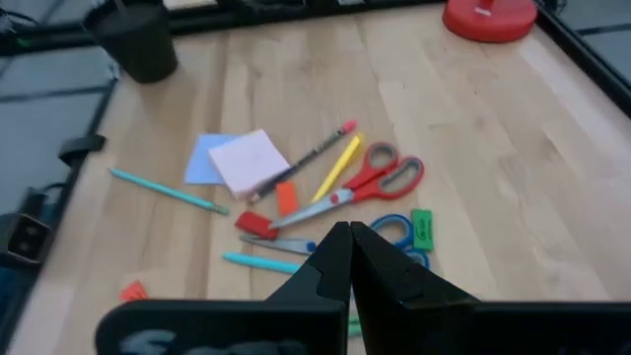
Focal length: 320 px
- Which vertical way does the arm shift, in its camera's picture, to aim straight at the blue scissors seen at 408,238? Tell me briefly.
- Down, toward the blue scissors seen at 408,238.
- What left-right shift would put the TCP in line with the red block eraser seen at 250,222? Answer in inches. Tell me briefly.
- Just about 3 inches to the left.
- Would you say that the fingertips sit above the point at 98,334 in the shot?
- Yes.
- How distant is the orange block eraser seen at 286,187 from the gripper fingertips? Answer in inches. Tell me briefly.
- I'd put it at 11 inches.
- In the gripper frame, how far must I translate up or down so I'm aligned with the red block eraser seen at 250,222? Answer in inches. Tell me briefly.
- It's 4 inches down in the gripper's frame.
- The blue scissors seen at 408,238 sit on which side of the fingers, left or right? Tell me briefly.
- From what I can see, right.
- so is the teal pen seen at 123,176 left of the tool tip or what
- Yes.
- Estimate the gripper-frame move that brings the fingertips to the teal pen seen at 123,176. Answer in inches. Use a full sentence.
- It's 10 inches to the left, 3 inches down and 11 inches forward in the gripper's frame.
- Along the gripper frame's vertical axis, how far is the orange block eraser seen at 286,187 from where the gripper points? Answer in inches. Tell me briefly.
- It's 3 inches down in the gripper's frame.
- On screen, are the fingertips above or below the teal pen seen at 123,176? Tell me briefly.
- The fingertips appear below the teal pen seen at 123,176 in the 2D image.
